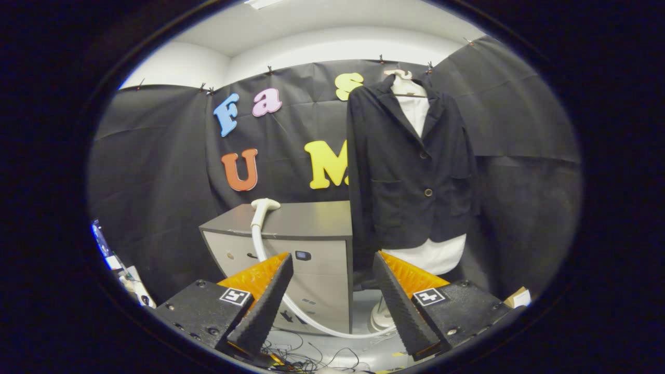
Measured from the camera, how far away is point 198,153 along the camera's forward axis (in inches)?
37.51

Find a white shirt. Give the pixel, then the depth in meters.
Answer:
(434, 254), 0.507 meters

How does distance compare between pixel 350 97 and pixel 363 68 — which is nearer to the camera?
pixel 350 97

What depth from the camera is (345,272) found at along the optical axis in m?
0.468

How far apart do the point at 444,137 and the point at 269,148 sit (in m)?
1.000

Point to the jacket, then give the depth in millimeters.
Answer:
(410, 171), 505 millimeters

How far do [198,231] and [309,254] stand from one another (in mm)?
1011

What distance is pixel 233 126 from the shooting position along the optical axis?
102.1 centimetres

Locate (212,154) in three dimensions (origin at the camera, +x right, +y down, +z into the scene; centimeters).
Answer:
(-101.1, -33.3, 104.7)

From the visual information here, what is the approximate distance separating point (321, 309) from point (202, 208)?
114.5 centimetres

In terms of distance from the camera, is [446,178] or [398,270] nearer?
[398,270]

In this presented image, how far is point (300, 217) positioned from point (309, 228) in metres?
0.109

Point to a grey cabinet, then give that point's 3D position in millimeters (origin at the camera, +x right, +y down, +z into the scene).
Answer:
(311,234), at (-69, 140, 439)

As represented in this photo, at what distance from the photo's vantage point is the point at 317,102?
0.942 meters

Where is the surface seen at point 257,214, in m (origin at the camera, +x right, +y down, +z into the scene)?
(-0.260, 0.094, 0.496)

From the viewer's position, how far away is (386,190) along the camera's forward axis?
1.743 ft

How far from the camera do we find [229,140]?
40.95 inches

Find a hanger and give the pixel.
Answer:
(402,83)

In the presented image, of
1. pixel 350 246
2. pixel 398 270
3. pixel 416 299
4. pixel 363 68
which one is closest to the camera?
pixel 416 299

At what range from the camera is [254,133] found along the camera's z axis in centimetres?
102.1

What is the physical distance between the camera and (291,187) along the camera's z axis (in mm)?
1041

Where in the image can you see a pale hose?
(291, 306)
